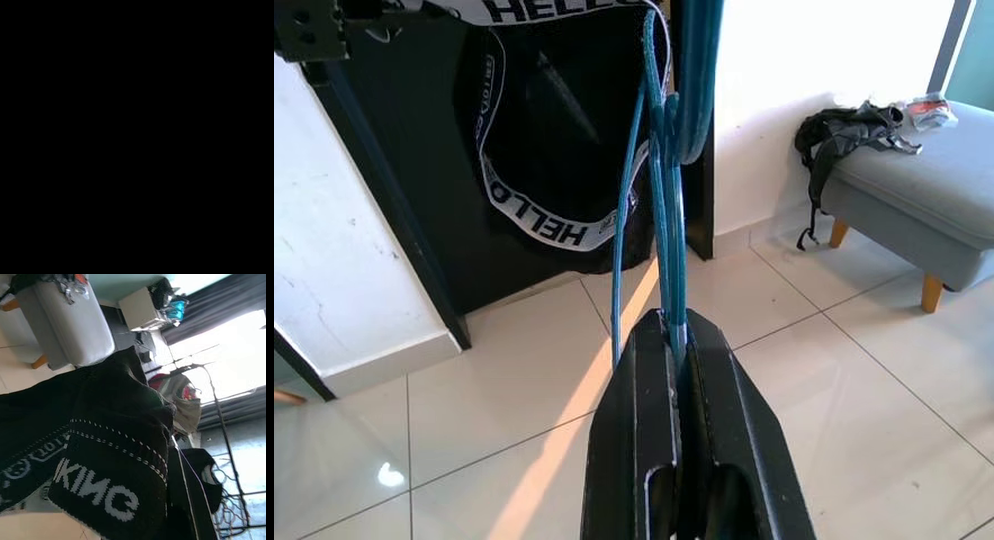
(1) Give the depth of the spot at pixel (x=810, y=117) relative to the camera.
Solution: ~47 inches.
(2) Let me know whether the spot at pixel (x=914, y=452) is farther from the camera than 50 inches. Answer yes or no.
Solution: No.
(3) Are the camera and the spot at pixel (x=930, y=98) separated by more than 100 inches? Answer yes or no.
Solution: No.
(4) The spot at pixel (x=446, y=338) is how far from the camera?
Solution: ~46 inches.
